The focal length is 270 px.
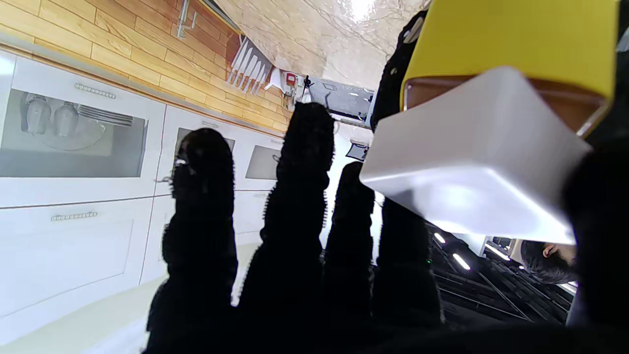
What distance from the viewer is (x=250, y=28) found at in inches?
24.45

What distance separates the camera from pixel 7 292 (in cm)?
38.6

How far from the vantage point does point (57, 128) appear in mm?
404

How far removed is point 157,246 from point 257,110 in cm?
49.8

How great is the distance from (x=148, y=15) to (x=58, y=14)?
16.1 cm

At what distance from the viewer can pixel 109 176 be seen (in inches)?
19.58

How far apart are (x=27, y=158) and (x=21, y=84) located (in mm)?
103

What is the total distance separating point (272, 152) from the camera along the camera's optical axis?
40.45 inches

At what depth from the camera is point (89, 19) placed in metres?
0.415

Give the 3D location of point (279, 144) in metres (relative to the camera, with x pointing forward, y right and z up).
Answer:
(1.059, -0.135, 0.122)

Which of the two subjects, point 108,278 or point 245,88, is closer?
point 108,278

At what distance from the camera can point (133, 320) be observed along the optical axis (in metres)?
0.623

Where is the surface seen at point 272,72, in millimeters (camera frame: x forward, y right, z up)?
(902, -140, 349)

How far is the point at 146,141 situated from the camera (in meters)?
0.559

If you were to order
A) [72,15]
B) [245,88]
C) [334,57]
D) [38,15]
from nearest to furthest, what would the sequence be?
[38,15], [72,15], [334,57], [245,88]

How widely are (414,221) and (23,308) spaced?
0.606 m

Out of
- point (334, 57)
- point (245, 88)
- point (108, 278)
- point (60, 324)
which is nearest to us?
point (60, 324)

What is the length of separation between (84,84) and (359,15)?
460 millimetres

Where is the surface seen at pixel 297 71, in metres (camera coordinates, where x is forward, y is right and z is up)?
(0.852, -0.054, 0.333)

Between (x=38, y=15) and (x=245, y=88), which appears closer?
(x=38, y=15)

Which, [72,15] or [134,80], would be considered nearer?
[72,15]

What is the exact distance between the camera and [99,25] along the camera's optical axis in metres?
0.430

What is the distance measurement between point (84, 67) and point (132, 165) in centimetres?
19.1
